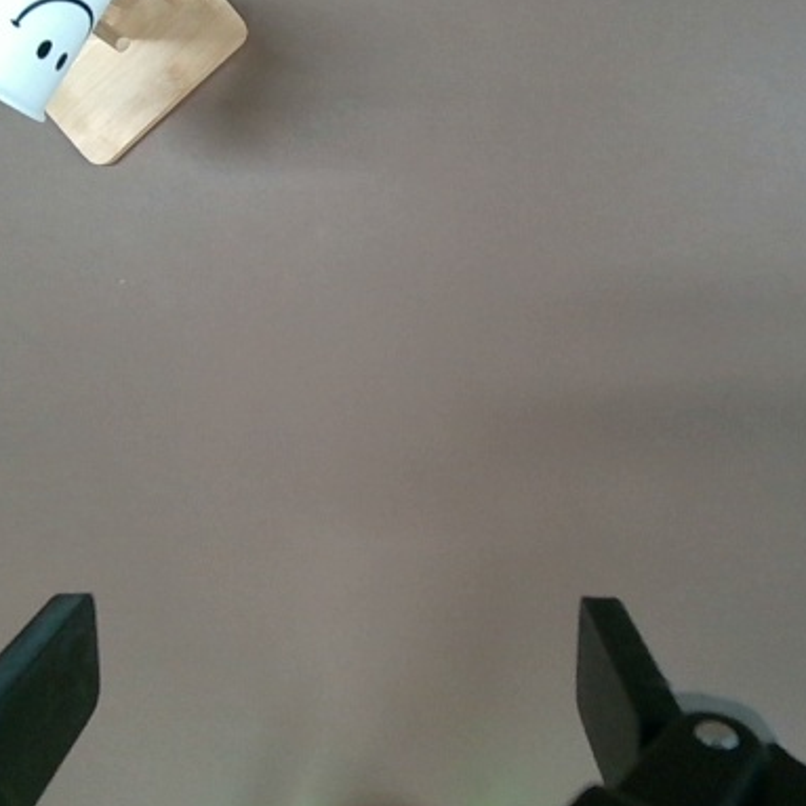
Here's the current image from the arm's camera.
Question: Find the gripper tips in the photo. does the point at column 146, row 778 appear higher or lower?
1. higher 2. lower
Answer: 2

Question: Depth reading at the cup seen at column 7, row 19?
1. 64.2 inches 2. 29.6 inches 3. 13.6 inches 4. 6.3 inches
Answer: 3

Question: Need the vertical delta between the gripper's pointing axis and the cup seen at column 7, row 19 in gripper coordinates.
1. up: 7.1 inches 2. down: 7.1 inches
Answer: 1

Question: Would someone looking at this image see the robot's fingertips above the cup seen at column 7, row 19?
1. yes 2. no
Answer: 2

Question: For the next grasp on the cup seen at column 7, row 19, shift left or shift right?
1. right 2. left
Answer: 2

